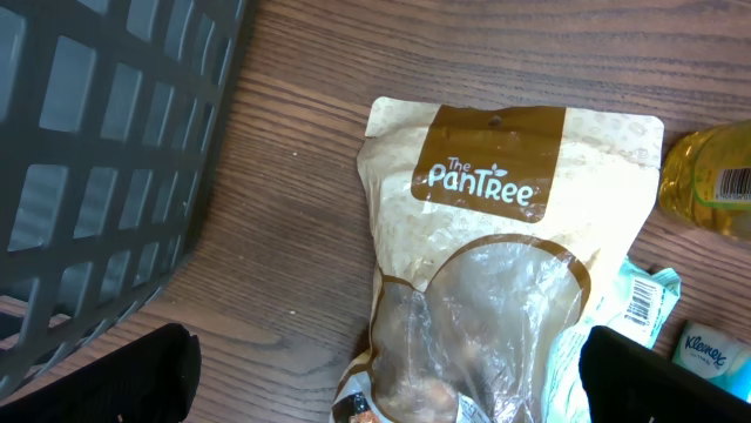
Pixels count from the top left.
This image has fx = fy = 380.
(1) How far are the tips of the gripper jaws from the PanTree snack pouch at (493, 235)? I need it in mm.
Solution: 120 mm
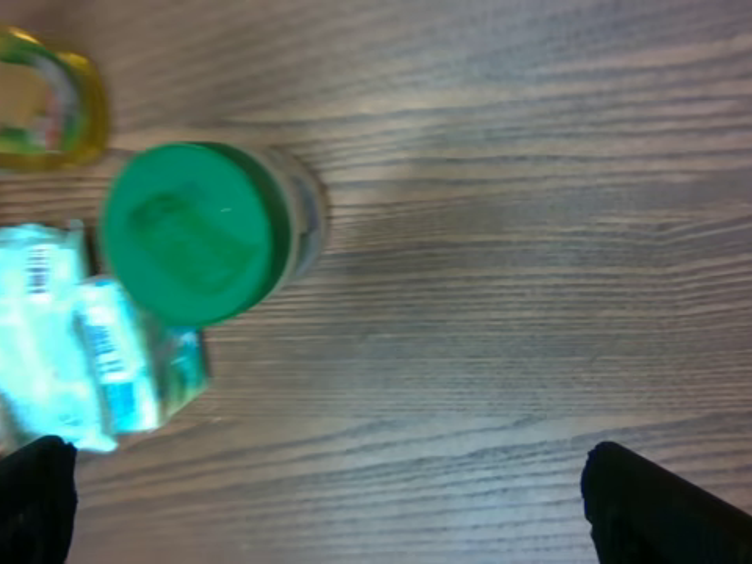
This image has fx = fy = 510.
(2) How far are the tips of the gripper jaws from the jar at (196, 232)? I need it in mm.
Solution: 110 mm
